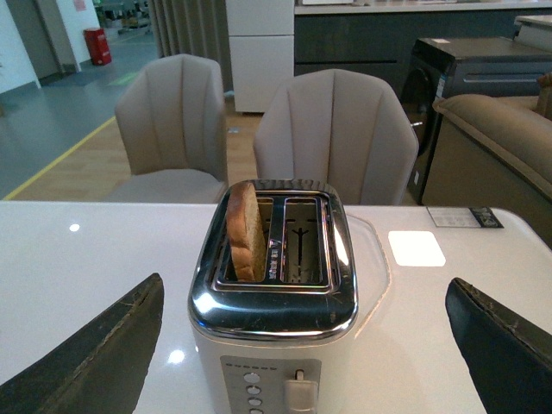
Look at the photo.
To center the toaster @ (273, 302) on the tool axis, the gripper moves 1.0 centimetres to the left and 14.1 centimetres down.
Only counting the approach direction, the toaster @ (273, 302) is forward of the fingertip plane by 13.5 centimetres.
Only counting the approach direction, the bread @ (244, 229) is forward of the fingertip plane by 20.1 centimetres.
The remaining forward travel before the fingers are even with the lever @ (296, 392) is 10.1 centimetres.
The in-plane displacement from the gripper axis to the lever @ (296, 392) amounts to 0.9 centimetres to the right and 21.5 centimetres down.
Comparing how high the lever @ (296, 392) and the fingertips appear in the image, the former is lower.
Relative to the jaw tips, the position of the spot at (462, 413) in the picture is lower.
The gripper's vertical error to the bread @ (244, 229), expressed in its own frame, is 11.2 centimetres down.
